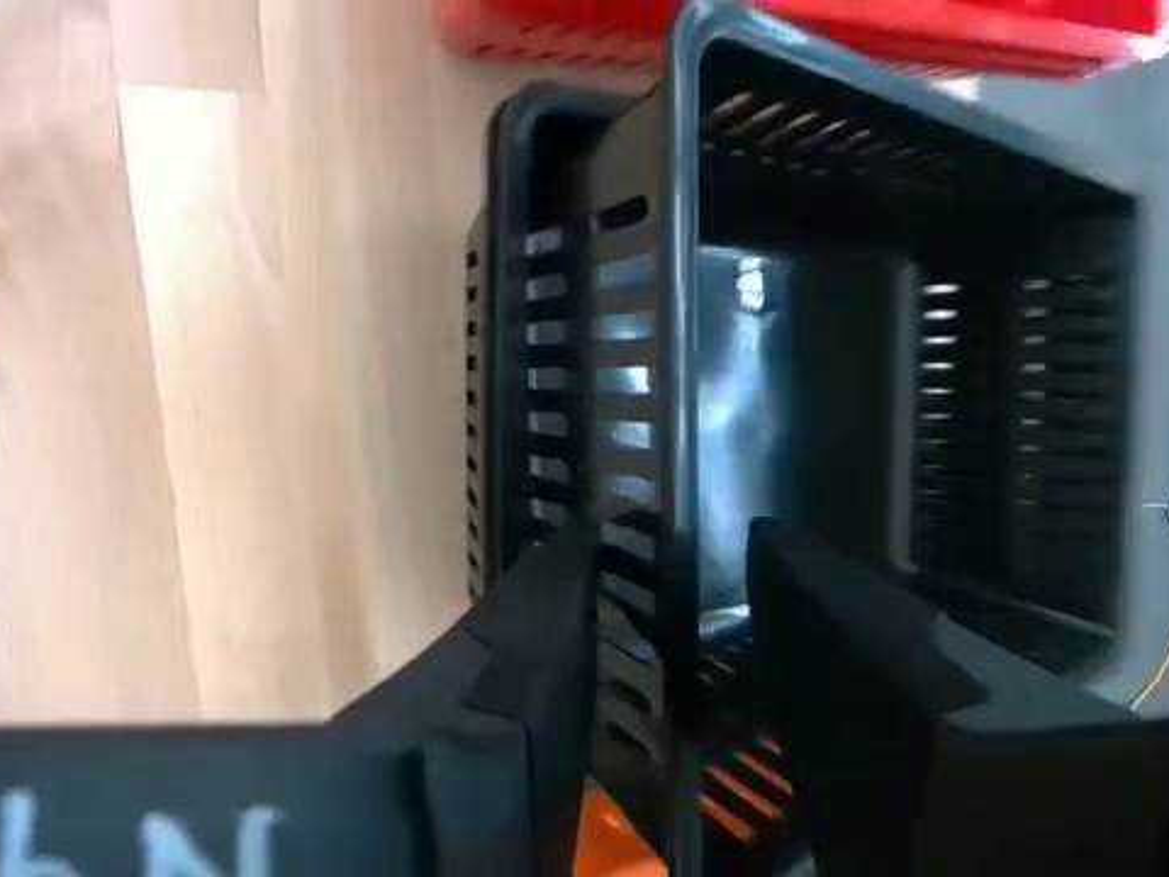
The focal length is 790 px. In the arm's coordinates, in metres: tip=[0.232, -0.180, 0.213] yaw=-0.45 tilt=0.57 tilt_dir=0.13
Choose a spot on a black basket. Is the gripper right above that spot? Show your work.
Black basket: at (887, 366)
Spot straight below the gripper: (665, 572)
Error right in the picture ≈ 0.170 m
Error up in the picture ≈ 0.035 m
Picture right, in the arm's axes = (cos(yaw), sin(yaw)) = (cos(-0.45), sin(-0.45)) = (0.900, -0.435)
Picture up, in the arm's axes = (-sin(yaw), cos(yaw)) = (0.435, 0.900)
Move = error right * picture right + error up * picture up = 0.170 * (0.900, -0.435) + 0.035 * (0.435, 0.900) = (0.168, -0.042) m
Target = tip + move = (0.232, -0.180) + (0.168, -0.042) = (0.400, -0.222) m
Distance to move = sqrt(0.168^2 + (-0.042)^2) = 0.173 m
Lined up (within 0.02 m)? 0.173 >= 0.02, so no
